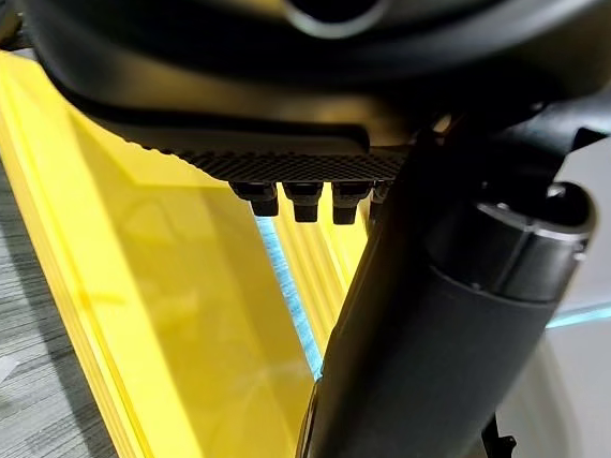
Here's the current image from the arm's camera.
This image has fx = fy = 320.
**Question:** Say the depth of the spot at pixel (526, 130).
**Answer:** Approximately 2.4 inches.

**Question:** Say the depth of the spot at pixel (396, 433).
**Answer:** Approximately 3.7 inches.

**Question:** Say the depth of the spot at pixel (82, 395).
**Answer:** Approximately 23.8 inches.

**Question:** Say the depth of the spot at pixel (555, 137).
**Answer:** Approximately 2.4 inches.

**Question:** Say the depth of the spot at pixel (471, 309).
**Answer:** Approximately 2.9 inches.

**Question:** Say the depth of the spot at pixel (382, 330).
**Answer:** Approximately 3.3 inches.

